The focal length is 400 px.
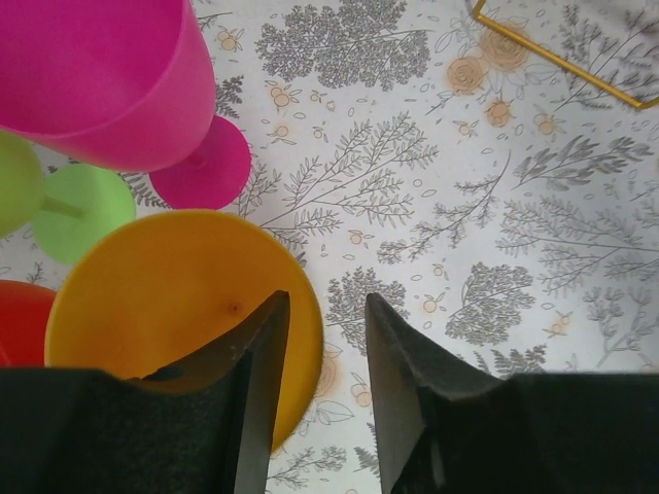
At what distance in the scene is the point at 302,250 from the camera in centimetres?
29.0

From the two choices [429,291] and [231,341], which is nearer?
[231,341]

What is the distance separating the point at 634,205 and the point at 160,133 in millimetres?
333

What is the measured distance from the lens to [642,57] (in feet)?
1.022

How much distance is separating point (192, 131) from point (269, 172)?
120 mm

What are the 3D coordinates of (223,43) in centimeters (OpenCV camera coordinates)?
(-8.2, -15.8, 30.1)

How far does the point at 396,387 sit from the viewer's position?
82mm

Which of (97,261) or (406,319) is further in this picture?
(406,319)

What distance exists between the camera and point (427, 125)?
30.1 cm

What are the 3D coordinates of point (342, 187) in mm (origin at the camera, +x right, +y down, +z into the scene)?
(8, -48, 295)

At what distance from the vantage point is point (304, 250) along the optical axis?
29.0 centimetres

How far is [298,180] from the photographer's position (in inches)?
11.57

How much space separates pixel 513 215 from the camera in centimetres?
29.7

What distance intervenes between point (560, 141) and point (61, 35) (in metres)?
0.321

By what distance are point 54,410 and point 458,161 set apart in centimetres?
30.3

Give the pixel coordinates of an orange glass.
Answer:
(166, 297)

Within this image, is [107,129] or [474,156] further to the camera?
[474,156]

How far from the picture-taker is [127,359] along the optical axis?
0.155 meters
